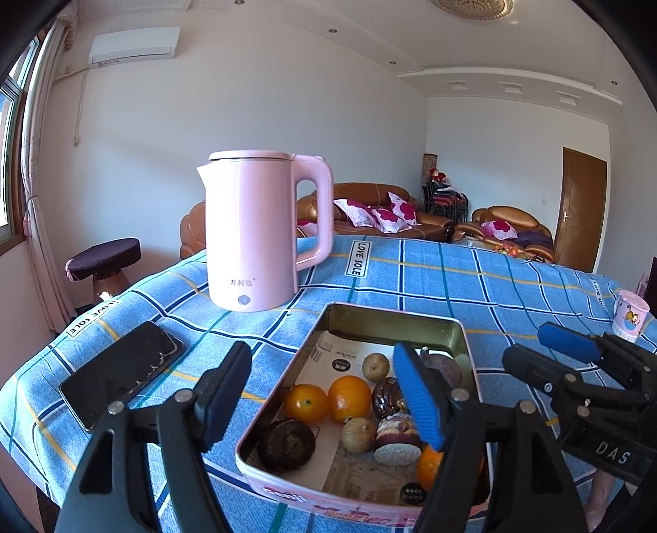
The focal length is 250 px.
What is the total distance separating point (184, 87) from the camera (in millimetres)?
1423

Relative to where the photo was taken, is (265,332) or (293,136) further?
(293,136)

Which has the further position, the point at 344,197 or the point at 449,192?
the point at 449,192

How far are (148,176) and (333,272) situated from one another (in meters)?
1.988

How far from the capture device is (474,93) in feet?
9.028

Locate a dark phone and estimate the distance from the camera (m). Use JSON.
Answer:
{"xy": [122, 369], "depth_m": 0.186}

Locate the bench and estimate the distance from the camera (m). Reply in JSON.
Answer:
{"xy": [472, 287], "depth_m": 0.378}

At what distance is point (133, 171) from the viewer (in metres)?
1.443

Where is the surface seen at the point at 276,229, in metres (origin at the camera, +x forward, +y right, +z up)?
(0.323, -0.060, 0.067)

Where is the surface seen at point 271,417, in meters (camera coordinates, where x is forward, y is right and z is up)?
(0.153, -0.035, -0.095)

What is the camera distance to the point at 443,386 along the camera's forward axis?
8.2cm

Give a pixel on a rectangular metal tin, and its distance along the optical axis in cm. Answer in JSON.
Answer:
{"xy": [390, 322], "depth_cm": 26.2}

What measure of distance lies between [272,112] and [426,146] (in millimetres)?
3197

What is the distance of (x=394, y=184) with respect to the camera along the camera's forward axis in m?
3.565

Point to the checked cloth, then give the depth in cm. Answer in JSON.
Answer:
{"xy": [451, 279], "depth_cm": 39.6}

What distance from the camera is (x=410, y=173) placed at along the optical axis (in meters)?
3.756

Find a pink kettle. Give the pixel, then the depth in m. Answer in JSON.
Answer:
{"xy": [263, 233], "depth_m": 0.314}

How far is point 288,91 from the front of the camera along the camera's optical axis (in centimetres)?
205.1

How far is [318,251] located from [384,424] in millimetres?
269

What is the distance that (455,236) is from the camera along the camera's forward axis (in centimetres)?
300.0

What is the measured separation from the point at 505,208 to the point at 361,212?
254.9cm

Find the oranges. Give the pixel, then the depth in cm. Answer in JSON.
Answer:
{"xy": [333, 400], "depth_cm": 17.3}

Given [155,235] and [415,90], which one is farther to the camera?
[415,90]
